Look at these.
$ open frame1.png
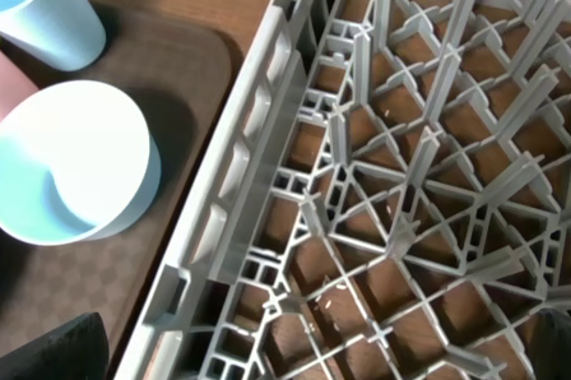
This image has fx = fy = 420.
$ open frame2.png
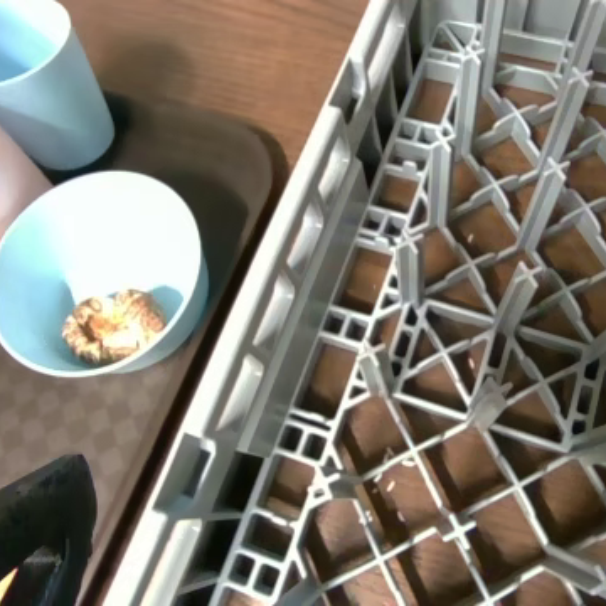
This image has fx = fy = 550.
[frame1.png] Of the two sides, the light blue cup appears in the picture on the left.
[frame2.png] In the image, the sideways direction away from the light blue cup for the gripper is right.
